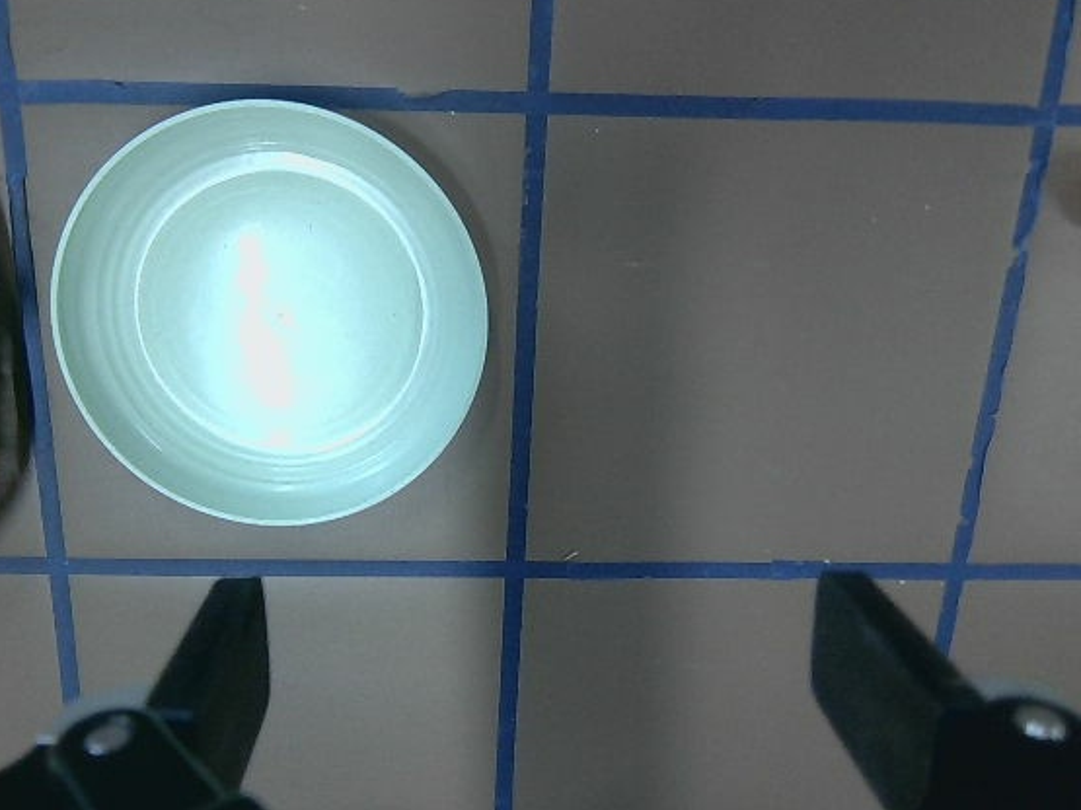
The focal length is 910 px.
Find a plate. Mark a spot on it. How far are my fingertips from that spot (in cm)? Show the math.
Where the fingertips would meet: at (539, 593), depth ≈ 15.9 cm
Plate: at (269, 302), depth ≈ 42.8 cm
Forward = object depth − fingertip depth = 42.8 − 15.9 = 26.9 cm
Right of the fingertips ≈ -10.7 cm
Down from the fingertips ≈ -7.1 cm
Distance = √(forward² + right² + down²) = √(26.9² + (-10.7)² + (-7.1)²) = 29.8 cm
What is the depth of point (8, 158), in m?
0.412
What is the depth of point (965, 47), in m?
0.411
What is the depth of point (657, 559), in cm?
48.0
